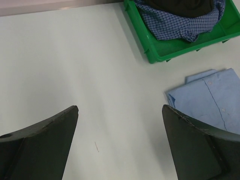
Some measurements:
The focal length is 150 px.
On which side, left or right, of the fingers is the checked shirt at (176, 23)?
right
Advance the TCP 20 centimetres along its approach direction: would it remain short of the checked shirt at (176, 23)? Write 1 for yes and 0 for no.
1
